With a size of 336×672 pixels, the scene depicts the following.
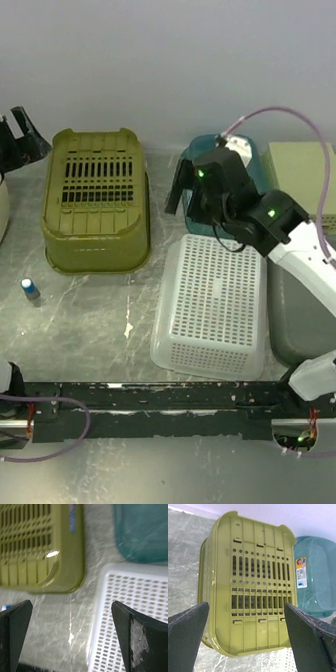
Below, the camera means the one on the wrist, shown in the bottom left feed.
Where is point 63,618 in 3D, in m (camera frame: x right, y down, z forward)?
(-0.072, 0.107, 0.479)

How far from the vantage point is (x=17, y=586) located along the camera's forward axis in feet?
1.20

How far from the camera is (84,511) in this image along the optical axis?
46.9 cm

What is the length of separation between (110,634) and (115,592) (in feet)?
0.33

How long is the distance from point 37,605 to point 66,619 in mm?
131

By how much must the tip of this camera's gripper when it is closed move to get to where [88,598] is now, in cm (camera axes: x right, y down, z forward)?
(2.6, 1.9, 30.4)

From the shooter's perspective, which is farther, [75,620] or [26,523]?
[75,620]

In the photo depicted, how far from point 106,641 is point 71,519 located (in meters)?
0.33

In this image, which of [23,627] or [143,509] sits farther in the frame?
[143,509]

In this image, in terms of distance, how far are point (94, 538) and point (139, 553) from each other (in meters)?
0.15

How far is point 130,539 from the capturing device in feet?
1.38

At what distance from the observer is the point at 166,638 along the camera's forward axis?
66mm

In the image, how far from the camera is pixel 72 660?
463mm

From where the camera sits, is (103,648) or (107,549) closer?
(103,648)

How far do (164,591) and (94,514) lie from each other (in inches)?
12.95

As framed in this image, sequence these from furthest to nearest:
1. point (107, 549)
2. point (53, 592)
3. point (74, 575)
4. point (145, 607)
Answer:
point (53, 592) > point (107, 549) > point (74, 575) > point (145, 607)

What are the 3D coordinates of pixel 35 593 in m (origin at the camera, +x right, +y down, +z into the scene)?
(-0.184, 0.019, 0.514)

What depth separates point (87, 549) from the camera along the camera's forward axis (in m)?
0.46

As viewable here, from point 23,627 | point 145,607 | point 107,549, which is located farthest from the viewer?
point 107,549

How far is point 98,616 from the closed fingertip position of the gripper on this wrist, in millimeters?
203

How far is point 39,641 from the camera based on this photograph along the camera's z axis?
506 mm

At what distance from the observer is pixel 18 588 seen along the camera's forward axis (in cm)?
36.4

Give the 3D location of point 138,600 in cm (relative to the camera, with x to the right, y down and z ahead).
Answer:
(12.2, 2.8, 31.3)

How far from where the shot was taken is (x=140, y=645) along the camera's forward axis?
0.09m

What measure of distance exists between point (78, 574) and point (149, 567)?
0.675ft

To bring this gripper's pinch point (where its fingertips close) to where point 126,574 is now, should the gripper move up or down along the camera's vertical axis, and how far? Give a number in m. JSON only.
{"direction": "up", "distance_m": 0.047}

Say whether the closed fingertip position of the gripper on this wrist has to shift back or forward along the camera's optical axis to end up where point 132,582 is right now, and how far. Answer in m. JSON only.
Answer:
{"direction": "forward", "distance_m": 0.168}
